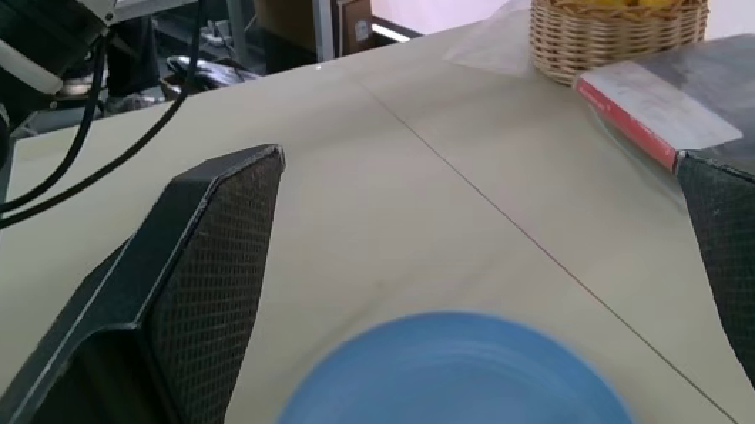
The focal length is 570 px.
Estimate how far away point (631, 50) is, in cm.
61.6
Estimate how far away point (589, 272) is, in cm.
40.7
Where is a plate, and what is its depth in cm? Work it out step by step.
Position in the image: (450, 393)
Opposite edges: (292, 395), (617, 395)
Size in pixels = 617 − 292 = 325 px
True size ≈ 17.7 cm
Distance = focal length × true size / size in pixels = 570 × 17.7 / 325 = 31.0 cm
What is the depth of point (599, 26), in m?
0.61
